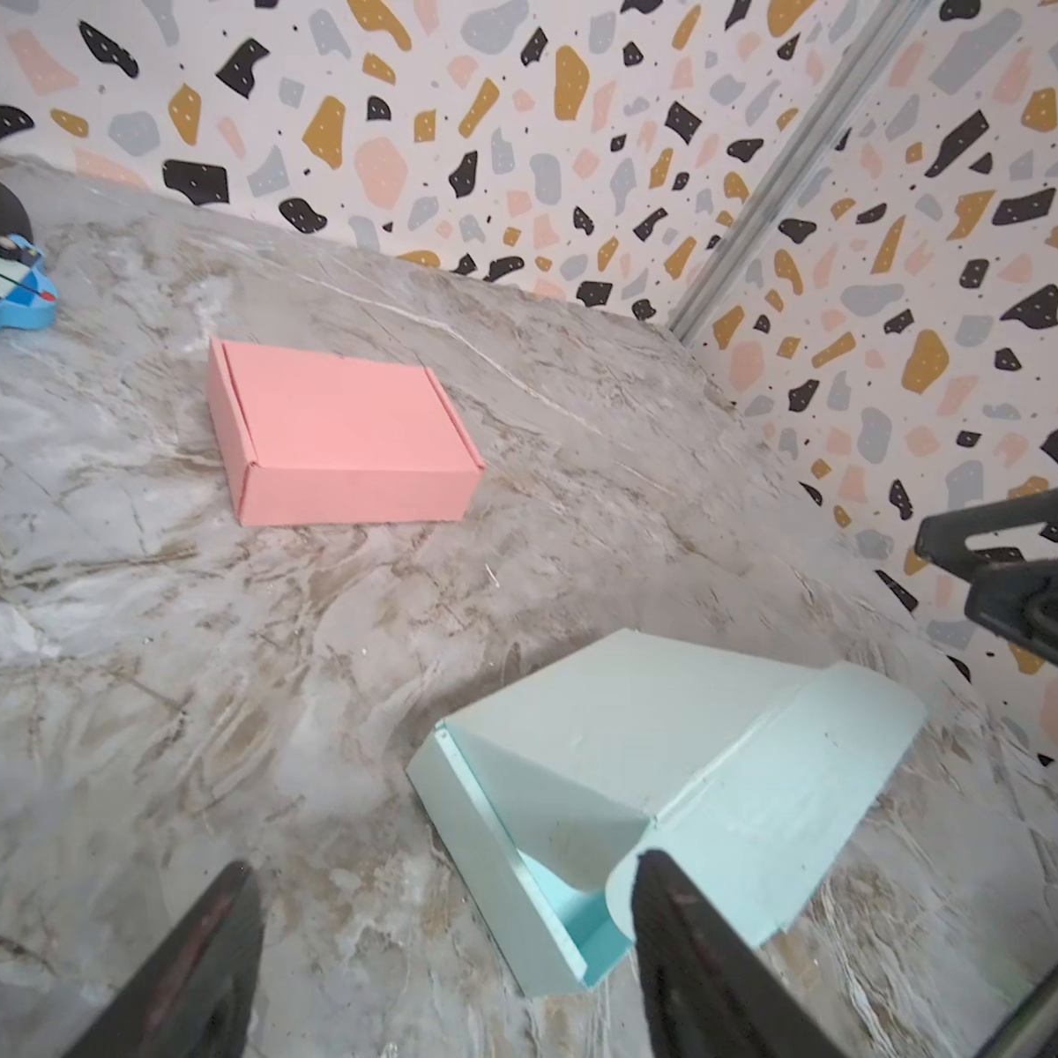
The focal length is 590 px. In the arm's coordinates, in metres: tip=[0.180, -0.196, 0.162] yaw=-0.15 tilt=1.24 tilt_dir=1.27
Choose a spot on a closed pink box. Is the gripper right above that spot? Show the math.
Closed pink box: pixel (344, 430)
Spot straight below the gripper: (250, 1033)
Offset right in the image ≈ -0.007 m, after correcting for the viewing angle (in raw pixels, the point is right of the landing spot)
Offset up in the image ≈ 0.262 m
Image right, in the arm's axes = (cos(yaw), sin(yaw)) = (cos(-0.15), sin(-0.15)) = (0.989, -0.149)
Image up, in the arm's axes = (-sin(yaw), cos(yaw)) = (0.149, 0.989)
Move = offset right × image right + offset up × image up = -0.007 × (0.989, -0.149) + 0.262 × (0.149, 0.989) = (0.032, 0.260) m
New position = tip + move = (0.180, -0.196) + (0.032, 0.260) = (0.212, 0.064) m
Distance to move = √(0.032² + 0.260²) = 0.262 m
Lined up (within 0.02 m)? 0.262 ≥ 0.02, so no
